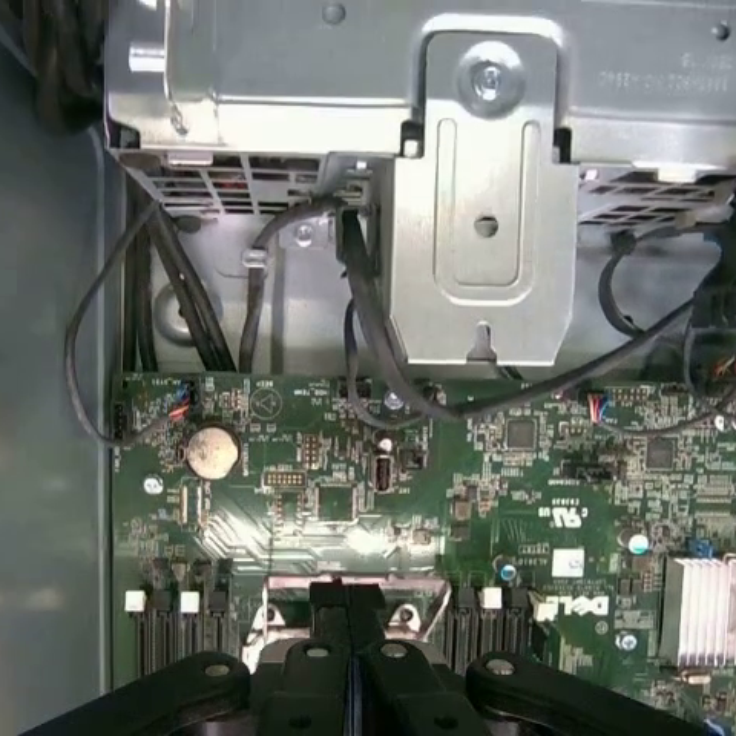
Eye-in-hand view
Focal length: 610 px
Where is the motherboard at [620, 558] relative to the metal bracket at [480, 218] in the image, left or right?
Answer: right
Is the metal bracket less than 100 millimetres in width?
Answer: Yep
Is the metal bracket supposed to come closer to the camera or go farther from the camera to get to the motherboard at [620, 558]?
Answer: farther
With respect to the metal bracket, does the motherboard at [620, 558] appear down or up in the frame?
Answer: down
